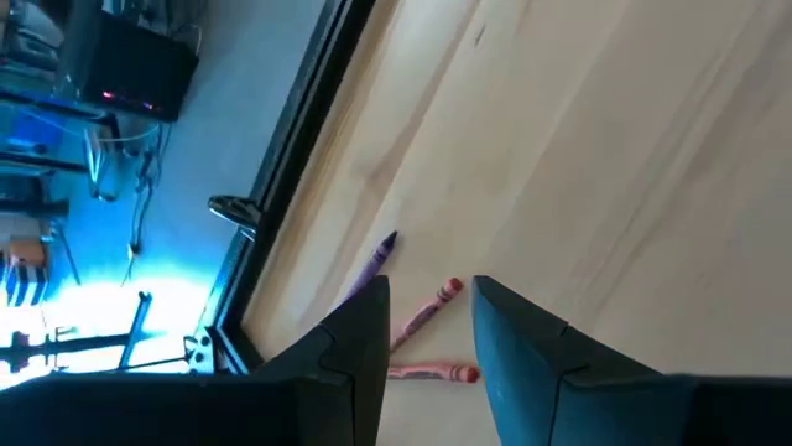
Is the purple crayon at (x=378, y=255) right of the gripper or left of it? left
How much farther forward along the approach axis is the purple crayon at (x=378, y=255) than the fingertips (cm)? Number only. 16.4
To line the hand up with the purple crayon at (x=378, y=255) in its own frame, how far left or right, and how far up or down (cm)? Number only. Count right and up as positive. -2.5, -6.1
